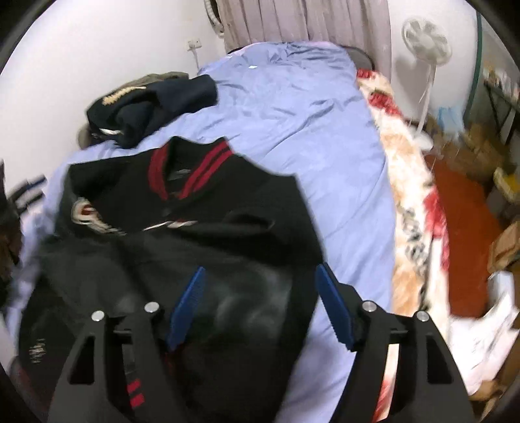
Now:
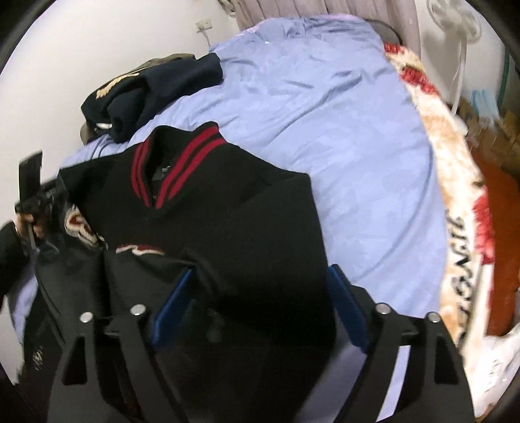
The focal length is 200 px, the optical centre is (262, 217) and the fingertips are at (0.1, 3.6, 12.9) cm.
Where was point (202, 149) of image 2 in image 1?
[219, 157]
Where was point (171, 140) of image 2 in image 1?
[186, 149]
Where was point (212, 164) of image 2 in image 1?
[226, 169]
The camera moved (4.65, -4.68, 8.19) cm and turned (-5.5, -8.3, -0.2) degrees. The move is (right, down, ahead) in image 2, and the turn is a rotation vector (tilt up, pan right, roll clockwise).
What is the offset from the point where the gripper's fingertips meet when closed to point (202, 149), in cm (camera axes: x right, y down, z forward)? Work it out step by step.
Match in image 1: (219, 157)
Lens distortion: small
With the camera's turn undone = (219, 157) rotated by (5.5, 8.3, 0.2) degrees = (248, 137)
Shift in x = 248 - 202 = 46 px
Pixels from centre = 248 - 262 = -14 px
Depth = (focal length * move right - pixels from centre * move ahead) / shift = (200 * 4.65 - (-14) * 8.19) / 46 = (930 - (-114.66)) / 46 = 1044.66 / 46 = 22.7 cm
Right of the camera: about -7.3 cm
Down from the camera: about -8.3 cm
From the fingertips = (right, down, depth) - fingertips = (-7.3, -8.3, 22.7) - (0.1, 3.6, 12.9) = (-7.4, -11.9, 9.8) cm
Between the fingers? no
